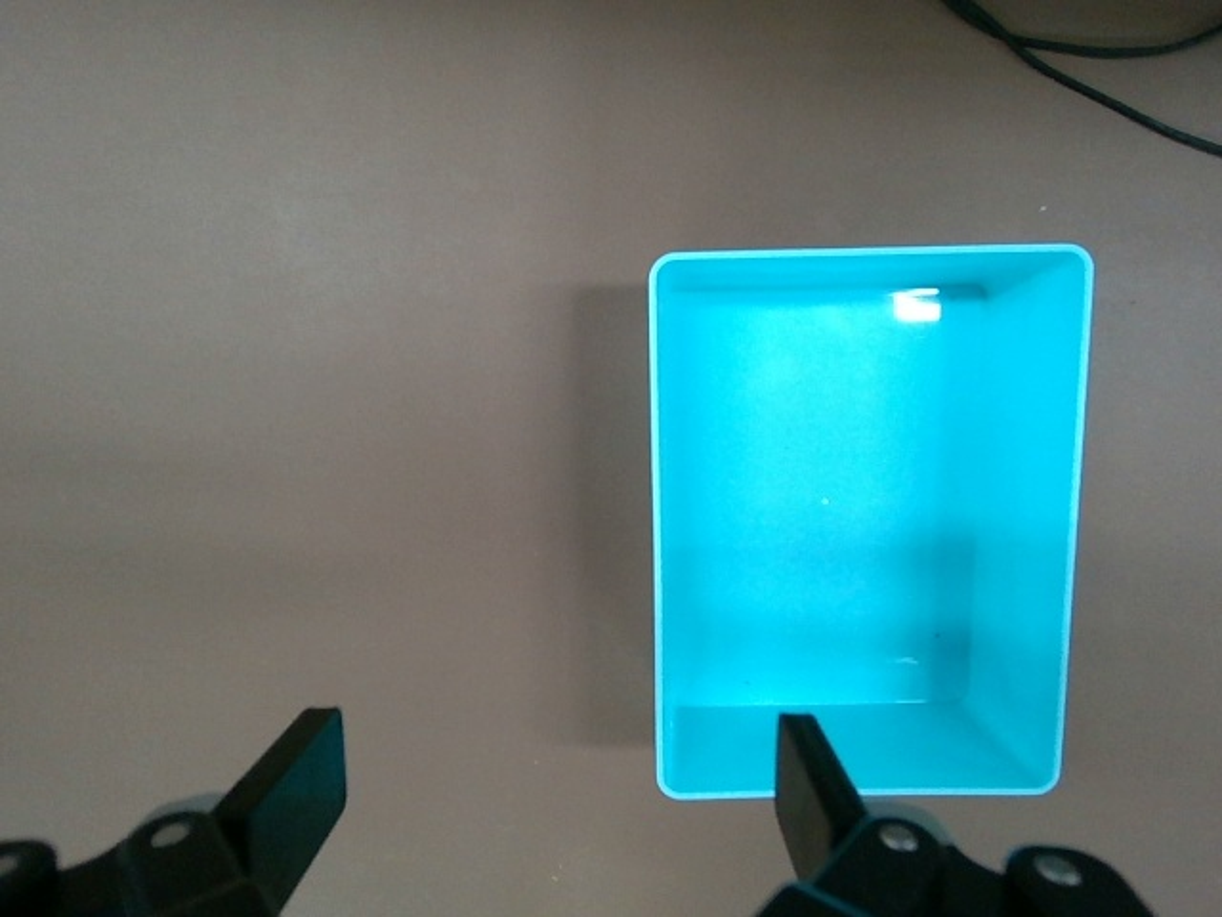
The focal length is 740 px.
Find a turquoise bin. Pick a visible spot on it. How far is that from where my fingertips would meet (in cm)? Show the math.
Where the fingertips would meet: at (566, 730), depth ≈ 16.4 cm
Turquoise bin: at (871, 409), depth ≈ 50.8 cm
Ahead = object depth - fingertip depth = 50.8 - 16.4 = 34.4 cm
Right of the fingertips ≈ 18.7 cm
Down from the fingertips ≈ -9.5 cm
Distance = √(ahead² + right² + down²) = √(34.4² + 18.7² + (-9.5)²) = 40.3 cm
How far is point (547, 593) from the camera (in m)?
0.533
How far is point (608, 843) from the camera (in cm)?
56.0
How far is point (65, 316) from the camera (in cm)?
51.5
